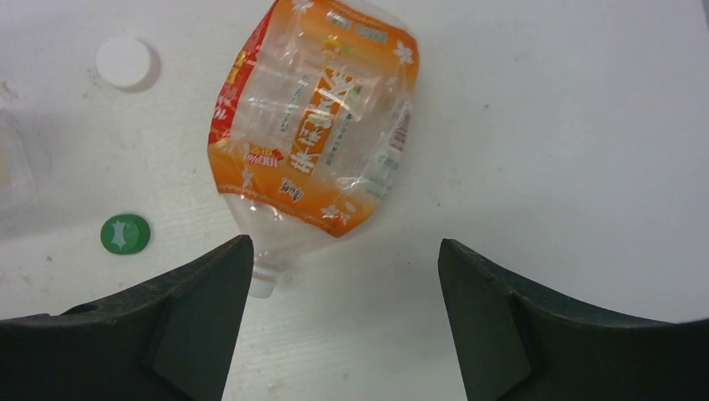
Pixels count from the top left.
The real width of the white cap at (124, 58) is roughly 4.0 cm.
